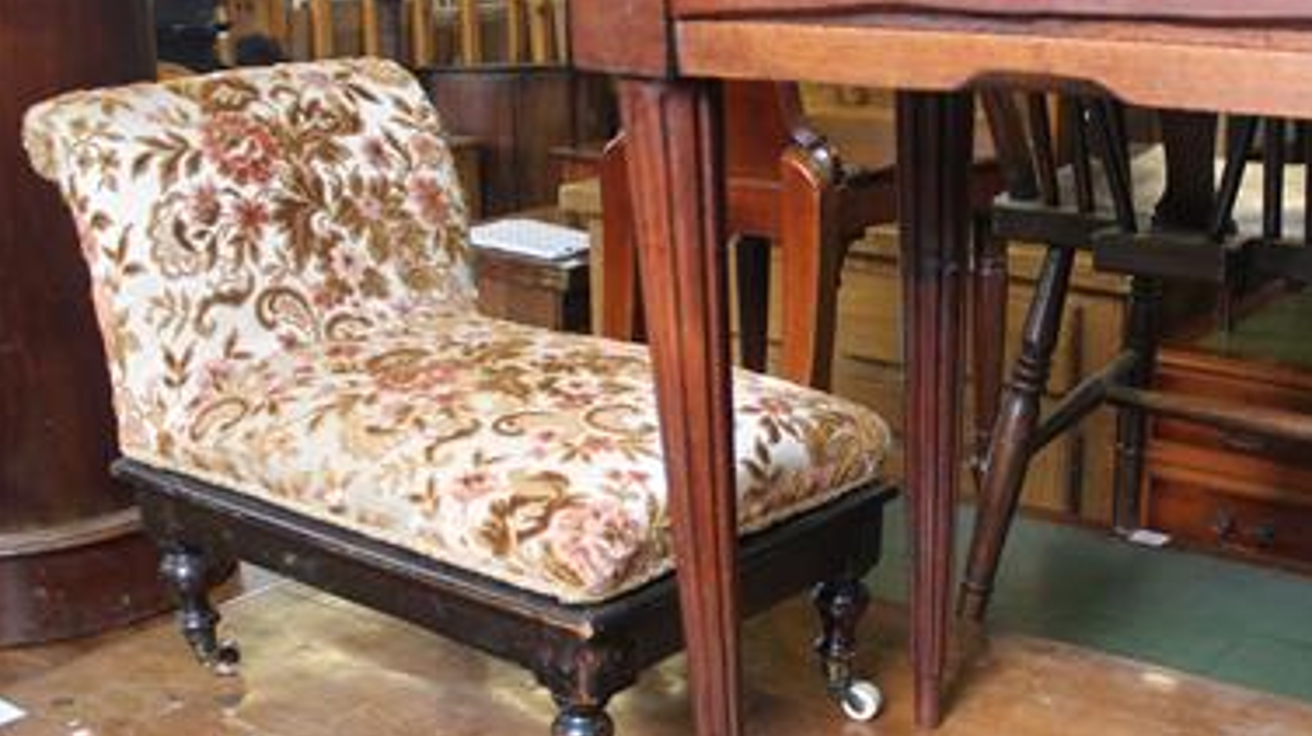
Judging from the image, the stool seat cushion at (x=382, y=340) is about 0.67 m long.
Between the mahogany side table and the stool seat cushion at (x=382, y=340), the object deeper in the scene is the stool seat cushion.
